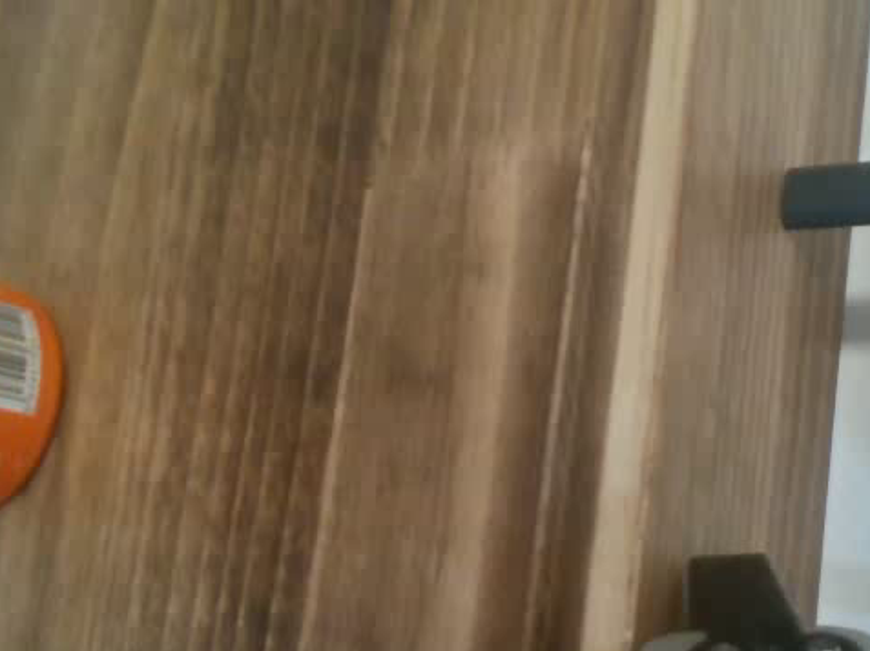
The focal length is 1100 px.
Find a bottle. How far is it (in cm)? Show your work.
Pixel: (0, 411)
Edge pixels: (9, 289), (9, 500)
Span in pixels = 500 - 289 = 211 px
Physical span ≈ 4.7 cm
Distance = focal length · physical span / span in pixels = 1100 · 4.7 / 211 = 24.5 cm
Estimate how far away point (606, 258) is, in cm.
19.0
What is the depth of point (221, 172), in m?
0.234
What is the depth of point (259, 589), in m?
0.210
